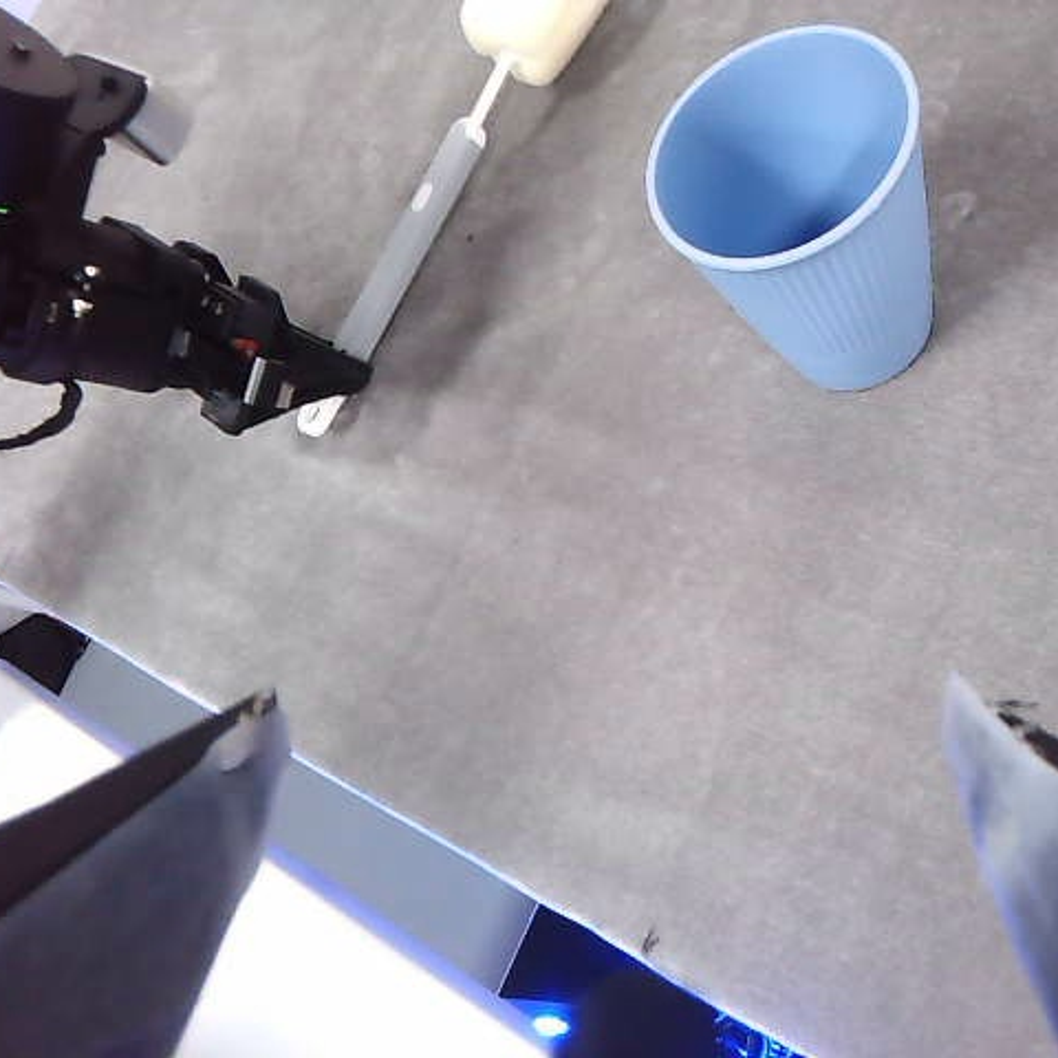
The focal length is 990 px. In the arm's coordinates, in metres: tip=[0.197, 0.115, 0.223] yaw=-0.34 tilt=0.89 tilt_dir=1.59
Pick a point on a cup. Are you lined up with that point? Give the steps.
Cup: at (785, 177)
Spot straight below the gripper: (891, 883)
Error right in the image ≈ -0.001 m
Error up in the image ≈ 0.230 m
Image right, in the arm's axes = (cos(yaw), sin(yaw)) = (cos(-0.34), sin(-0.34)) = (0.943, -0.333)
Image up, in the arm's axes = (-sin(yaw), cos(yaw)) = (0.333, 0.943)
Move = error right · image right + error up · image up = -0.001 · (0.943, -0.333) + 0.230 · (0.333, 0.943) = (0.076, 0.217) m
New position = tip + move = (0.197, 0.115) + (0.076, 0.217) = (0.273, 0.332) m
Length of the move = √(0.076² + 0.217²) = 0.230 m
Lined up (within 0.02 m)? 0.230 ≥ 0.02, so no
